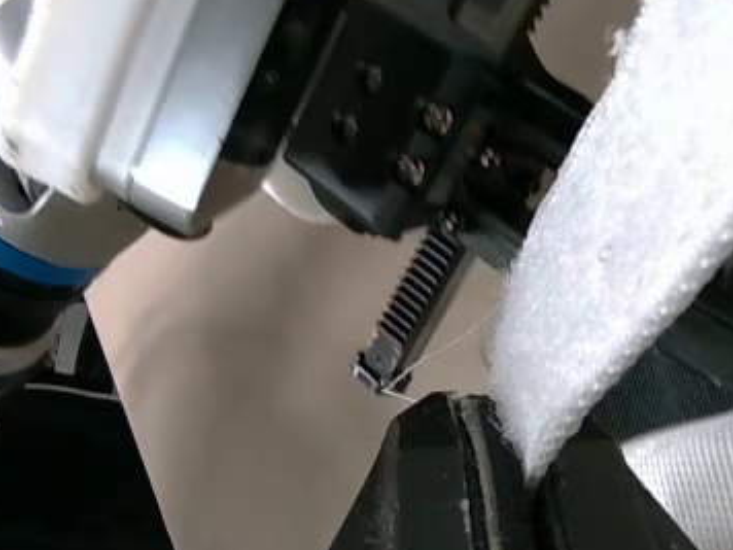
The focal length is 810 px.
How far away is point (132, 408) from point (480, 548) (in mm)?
338

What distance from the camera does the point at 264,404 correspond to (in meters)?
0.306

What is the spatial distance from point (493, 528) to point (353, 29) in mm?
90

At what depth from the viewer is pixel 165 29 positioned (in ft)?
0.346

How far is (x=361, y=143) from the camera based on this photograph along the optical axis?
0.138 meters

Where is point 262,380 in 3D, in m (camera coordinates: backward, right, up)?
(-0.311, -0.040, -0.041)

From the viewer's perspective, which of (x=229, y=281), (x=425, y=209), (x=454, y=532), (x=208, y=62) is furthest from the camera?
(x=229, y=281)

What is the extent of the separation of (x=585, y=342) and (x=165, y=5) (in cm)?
6.9

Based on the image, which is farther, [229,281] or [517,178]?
[229,281]

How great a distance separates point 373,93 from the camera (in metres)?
0.135

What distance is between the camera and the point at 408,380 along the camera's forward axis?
0.783 ft

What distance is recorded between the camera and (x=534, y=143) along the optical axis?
0.148 m

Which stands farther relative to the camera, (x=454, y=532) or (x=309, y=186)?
(x=309, y=186)

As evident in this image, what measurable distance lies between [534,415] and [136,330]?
1.123ft

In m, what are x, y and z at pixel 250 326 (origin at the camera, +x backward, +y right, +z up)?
(-0.326, -0.046, -0.021)

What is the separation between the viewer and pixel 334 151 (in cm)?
14.0

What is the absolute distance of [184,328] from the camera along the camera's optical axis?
1.183 feet

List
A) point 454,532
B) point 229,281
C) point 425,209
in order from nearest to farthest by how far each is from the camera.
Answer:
point 454,532
point 425,209
point 229,281

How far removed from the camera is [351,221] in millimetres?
152

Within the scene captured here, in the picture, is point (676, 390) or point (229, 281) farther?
point (229, 281)

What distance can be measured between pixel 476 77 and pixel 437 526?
0.293 ft

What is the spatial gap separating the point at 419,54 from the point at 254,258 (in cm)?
21.1

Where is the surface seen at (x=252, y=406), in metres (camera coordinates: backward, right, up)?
(-0.311, -0.044, -0.051)
